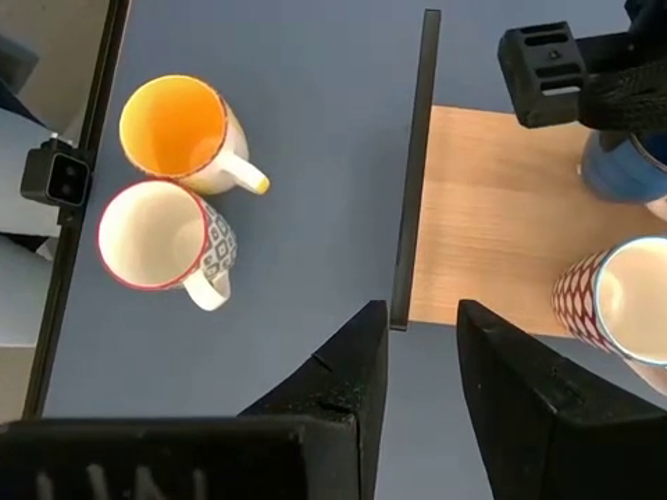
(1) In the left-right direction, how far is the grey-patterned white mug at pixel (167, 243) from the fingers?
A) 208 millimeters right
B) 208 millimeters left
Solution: B) 208 millimeters left
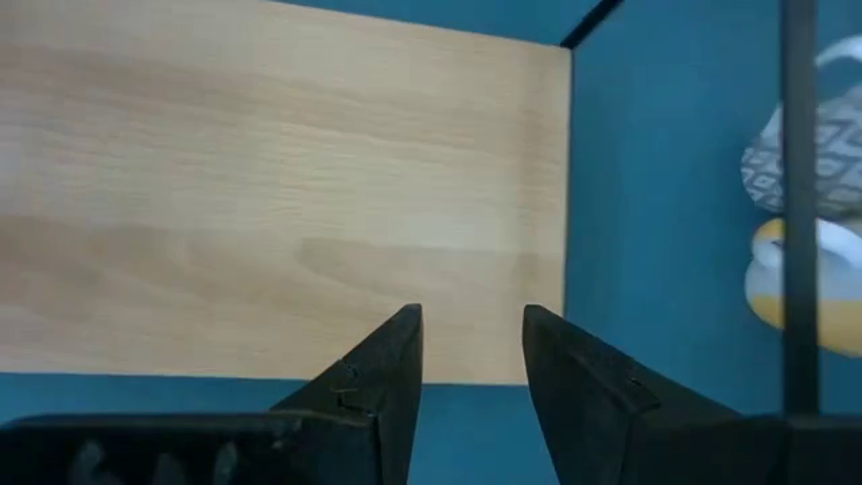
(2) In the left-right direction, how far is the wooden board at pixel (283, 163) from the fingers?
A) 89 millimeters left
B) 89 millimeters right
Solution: A) 89 millimeters left
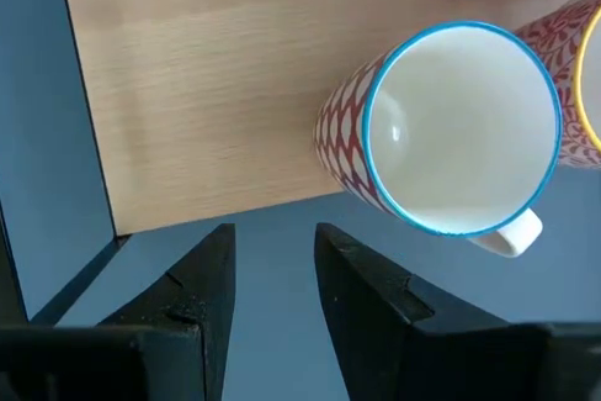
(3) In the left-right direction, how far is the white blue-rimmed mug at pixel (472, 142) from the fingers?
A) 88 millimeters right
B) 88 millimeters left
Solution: A) 88 millimeters right
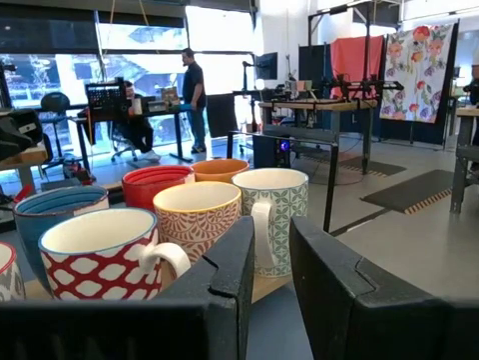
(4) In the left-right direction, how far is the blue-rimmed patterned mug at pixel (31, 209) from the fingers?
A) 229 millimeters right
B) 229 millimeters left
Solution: B) 229 millimeters left
